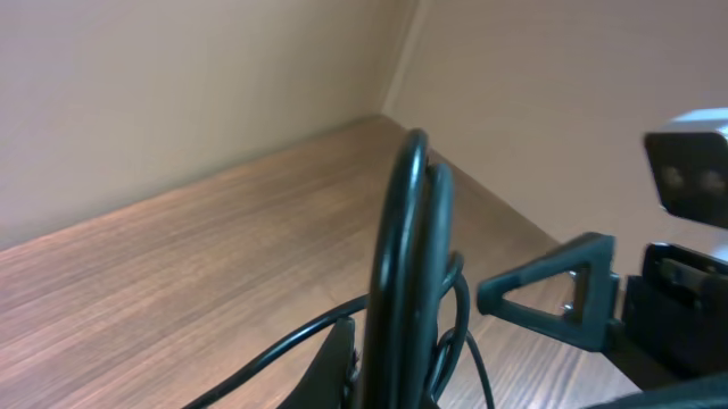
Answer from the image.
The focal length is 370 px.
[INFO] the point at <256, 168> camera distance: 0.705 m
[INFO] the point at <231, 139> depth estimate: 0.666 m
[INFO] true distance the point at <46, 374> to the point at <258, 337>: 0.225 m
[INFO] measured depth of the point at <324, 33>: 0.665 m
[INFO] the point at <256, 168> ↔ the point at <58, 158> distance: 0.300 m
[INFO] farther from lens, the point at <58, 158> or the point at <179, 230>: the point at <179, 230>
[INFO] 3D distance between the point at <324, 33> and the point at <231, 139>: 0.255 m
